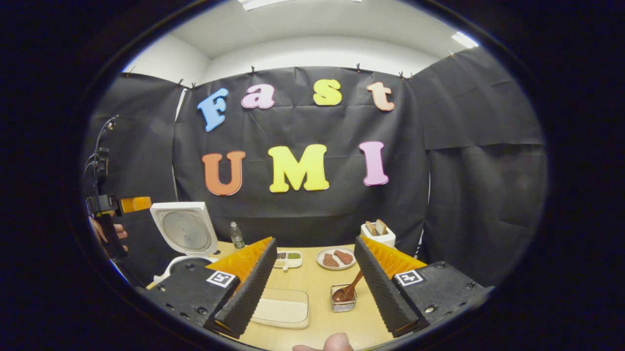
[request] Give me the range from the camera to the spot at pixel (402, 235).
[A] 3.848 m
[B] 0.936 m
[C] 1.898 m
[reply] B
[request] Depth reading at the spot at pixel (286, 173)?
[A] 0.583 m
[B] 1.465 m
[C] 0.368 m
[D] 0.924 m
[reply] D
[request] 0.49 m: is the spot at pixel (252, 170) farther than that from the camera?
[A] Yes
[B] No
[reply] A
